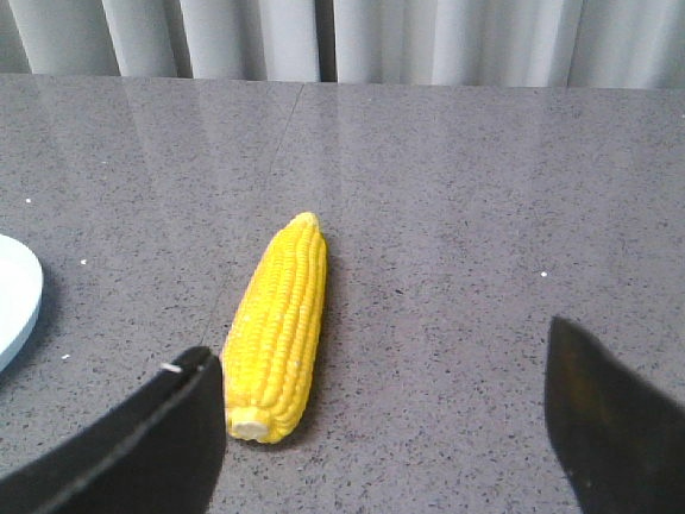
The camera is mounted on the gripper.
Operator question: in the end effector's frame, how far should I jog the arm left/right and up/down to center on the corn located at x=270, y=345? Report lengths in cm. Left: 6.0 cm and down: 9.7 cm.
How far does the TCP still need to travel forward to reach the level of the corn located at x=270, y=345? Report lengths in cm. 16.8 cm.
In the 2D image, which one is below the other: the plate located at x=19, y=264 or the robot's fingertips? The robot's fingertips.
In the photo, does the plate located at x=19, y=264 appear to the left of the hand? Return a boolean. True
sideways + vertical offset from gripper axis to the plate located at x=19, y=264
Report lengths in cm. Left: 24.9 cm and down: 9.7 cm.
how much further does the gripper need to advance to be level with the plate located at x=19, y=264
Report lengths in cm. 26.9 cm.
